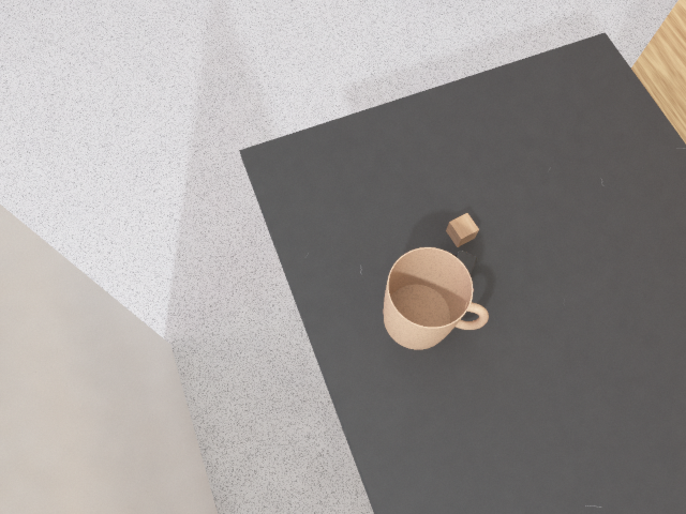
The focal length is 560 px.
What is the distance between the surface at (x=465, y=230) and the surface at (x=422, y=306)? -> 11.0 cm
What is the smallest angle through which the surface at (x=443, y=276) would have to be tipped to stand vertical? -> 2°
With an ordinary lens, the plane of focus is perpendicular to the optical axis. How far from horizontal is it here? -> 22°
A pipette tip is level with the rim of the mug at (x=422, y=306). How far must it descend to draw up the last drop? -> 10.7 cm
